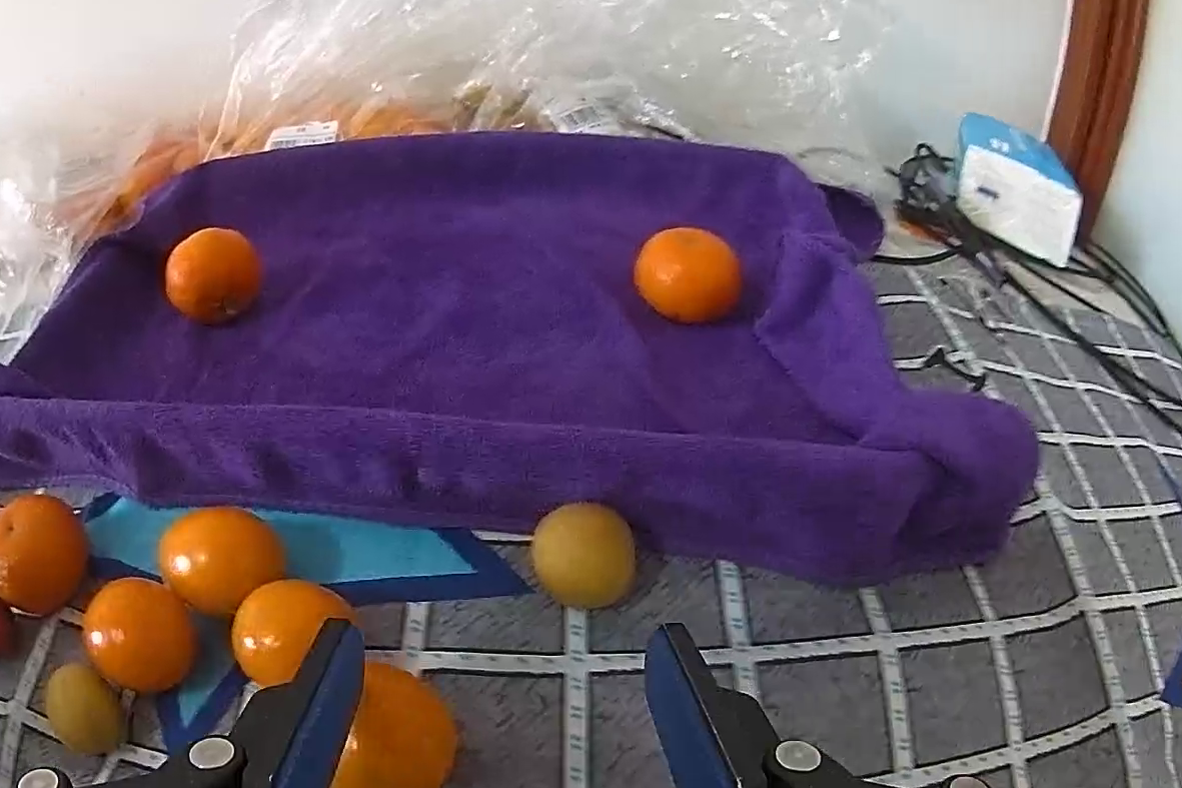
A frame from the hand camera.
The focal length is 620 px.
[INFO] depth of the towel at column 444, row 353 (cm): 22
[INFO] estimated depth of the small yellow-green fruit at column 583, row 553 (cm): 15
